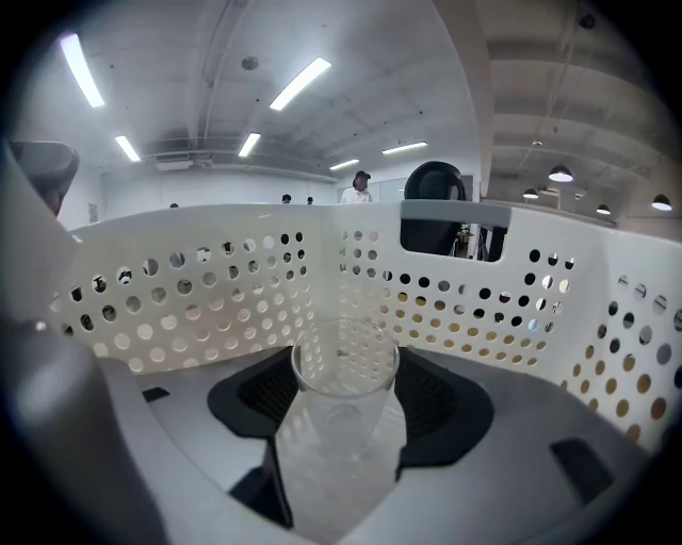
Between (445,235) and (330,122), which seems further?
(330,122)

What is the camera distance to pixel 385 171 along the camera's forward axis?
4947 mm

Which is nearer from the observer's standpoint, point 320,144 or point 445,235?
point 445,235

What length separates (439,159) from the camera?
373.4 cm

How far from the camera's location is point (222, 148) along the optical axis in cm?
328.4

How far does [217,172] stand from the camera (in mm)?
3745

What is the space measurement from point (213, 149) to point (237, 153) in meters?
0.701

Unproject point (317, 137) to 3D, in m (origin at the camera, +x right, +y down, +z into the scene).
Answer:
(-0.888, -4.202, 4.228)

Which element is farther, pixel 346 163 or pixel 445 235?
pixel 346 163

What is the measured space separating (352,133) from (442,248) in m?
5.257

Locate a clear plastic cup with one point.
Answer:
(341,415)

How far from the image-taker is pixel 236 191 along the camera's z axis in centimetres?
427.9

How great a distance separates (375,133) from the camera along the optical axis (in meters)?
3.949

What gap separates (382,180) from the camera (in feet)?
16.911

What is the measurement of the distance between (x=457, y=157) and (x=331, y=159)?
4584 millimetres

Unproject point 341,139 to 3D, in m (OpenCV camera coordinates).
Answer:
(-0.117, -4.240, 4.403)

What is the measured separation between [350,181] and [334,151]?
1.298 metres

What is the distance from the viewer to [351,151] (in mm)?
5239
